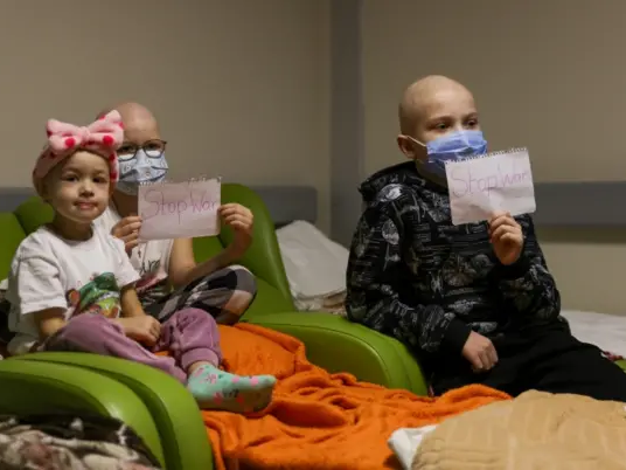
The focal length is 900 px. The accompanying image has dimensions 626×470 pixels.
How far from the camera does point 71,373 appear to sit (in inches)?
56.7

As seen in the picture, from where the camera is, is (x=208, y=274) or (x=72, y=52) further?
(x=72, y=52)

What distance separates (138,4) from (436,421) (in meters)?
1.87

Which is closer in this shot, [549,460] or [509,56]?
[549,460]

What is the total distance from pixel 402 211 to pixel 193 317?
0.54 metres

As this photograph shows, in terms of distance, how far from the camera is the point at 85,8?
9.10 feet

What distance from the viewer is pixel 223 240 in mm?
2734

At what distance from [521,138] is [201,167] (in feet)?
3.86

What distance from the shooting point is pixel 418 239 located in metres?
2.05

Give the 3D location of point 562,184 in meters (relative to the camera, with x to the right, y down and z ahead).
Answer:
(0.88, -0.18, 3.19)

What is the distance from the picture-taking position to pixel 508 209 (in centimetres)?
195

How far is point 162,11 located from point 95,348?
172 cm

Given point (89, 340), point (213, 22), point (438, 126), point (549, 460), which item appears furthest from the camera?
point (213, 22)

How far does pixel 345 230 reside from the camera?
3.82 metres

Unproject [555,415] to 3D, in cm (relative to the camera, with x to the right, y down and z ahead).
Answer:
(41, 31, 154)

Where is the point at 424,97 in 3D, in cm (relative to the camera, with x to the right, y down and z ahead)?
(26, -32, 211)

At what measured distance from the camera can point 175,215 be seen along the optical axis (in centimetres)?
199

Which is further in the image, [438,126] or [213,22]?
[213,22]

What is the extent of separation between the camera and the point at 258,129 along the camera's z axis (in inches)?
137

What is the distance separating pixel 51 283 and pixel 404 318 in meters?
0.76

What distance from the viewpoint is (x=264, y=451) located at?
1.50 meters

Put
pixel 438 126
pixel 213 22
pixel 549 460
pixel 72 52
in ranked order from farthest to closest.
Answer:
pixel 213 22, pixel 72 52, pixel 438 126, pixel 549 460

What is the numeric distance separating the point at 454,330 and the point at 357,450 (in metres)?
0.55
